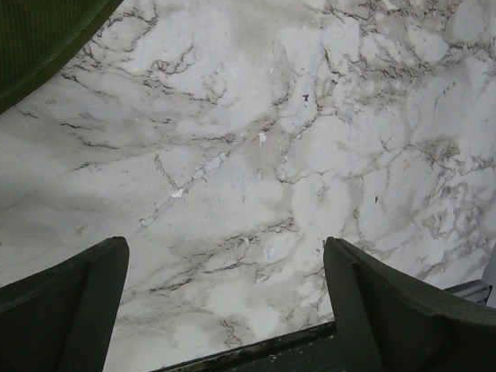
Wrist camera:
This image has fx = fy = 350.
Relative to the jaws, the side-to-side position of the ribbed green cloth at pixel <16, 30> is 9cm to the left.
The fingertips would draw even with the ribbed green cloth at pixel <16, 30> after a forward move of 6cm.
